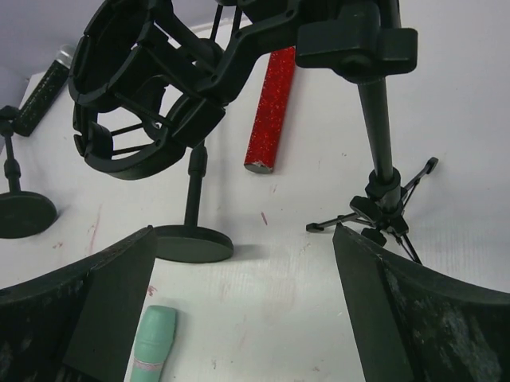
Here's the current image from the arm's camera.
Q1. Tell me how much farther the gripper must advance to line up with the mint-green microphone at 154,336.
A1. About 2.9 cm

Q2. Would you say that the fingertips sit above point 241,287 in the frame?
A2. Yes

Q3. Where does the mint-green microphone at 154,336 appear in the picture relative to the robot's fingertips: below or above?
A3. Below

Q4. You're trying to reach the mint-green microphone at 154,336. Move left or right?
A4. Left

